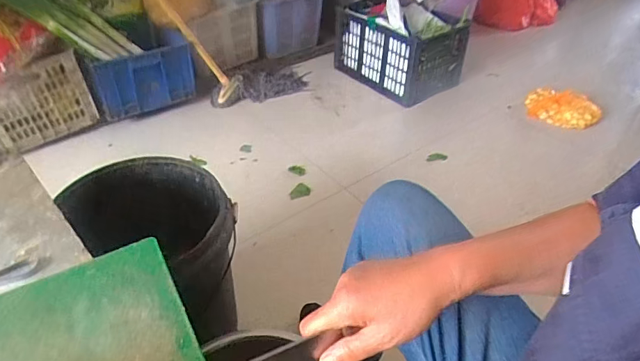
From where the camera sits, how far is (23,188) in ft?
2.295

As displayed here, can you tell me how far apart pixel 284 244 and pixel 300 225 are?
79mm

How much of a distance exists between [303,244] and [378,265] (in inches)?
30.96

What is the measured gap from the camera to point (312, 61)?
194.7 centimetres

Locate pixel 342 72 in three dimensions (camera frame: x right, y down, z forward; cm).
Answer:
(10.0, -47.4, 190.2)

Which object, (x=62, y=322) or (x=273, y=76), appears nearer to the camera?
(x=62, y=322)

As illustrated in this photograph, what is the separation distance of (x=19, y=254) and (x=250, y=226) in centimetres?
62.3

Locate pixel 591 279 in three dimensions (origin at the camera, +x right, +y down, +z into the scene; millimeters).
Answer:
(170, 62, 270)

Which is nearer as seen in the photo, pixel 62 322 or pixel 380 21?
pixel 62 322

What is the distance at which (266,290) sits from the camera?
1037 mm

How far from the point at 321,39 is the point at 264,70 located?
0.816 m

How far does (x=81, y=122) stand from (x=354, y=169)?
938 millimetres

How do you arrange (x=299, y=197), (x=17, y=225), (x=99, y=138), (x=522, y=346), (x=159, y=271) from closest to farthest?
(x=522, y=346) < (x=159, y=271) < (x=17, y=225) < (x=299, y=197) < (x=99, y=138)

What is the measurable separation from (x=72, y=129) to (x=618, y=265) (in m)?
1.586

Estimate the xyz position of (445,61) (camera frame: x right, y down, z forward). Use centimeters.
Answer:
(48.7, -46.0, 167.4)

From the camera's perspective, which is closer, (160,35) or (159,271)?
(159,271)

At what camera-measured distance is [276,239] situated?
1.168 meters

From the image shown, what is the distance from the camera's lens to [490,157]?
1.492 m

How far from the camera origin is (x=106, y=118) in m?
1.518

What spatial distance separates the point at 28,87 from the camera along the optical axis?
1.296m

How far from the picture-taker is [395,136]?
1.527 m

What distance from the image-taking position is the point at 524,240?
39.4cm

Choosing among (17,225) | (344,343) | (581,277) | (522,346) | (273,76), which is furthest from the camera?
(273,76)
